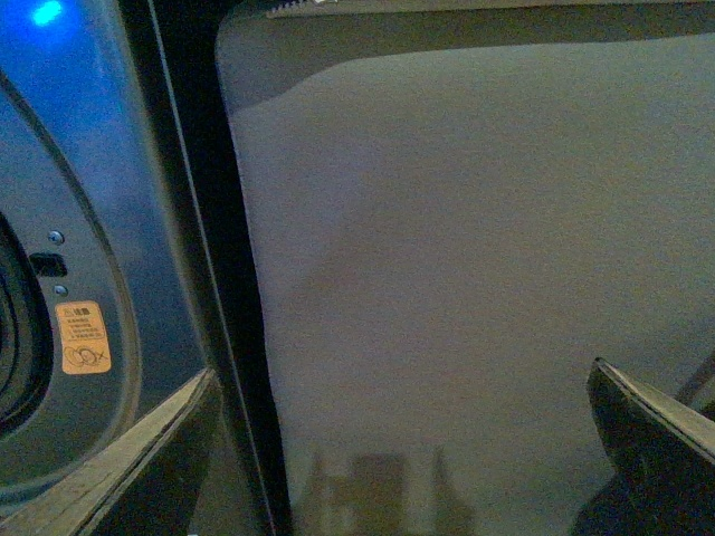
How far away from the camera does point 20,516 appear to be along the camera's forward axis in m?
0.061

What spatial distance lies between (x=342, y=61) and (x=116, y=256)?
14.7 cm

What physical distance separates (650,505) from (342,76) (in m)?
0.167

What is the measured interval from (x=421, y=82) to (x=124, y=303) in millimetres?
188

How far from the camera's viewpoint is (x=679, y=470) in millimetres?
74

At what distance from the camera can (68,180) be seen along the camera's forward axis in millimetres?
205

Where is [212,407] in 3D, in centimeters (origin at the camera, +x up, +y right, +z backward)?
(-2.9, -3.2, -9.7)

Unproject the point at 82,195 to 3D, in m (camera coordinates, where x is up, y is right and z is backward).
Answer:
(0.037, -0.131, -0.209)

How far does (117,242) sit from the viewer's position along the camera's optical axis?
219mm

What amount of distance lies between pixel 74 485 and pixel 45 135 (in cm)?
18.4

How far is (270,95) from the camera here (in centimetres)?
18.5

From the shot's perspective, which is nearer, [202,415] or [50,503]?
[50,503]

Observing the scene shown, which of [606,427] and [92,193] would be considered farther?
[92,193]

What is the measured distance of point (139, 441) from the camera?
7.5 cm

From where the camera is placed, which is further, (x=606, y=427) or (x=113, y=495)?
(x=606, y=427)

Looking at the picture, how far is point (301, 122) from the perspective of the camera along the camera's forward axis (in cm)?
18.9

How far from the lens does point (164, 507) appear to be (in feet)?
0.253
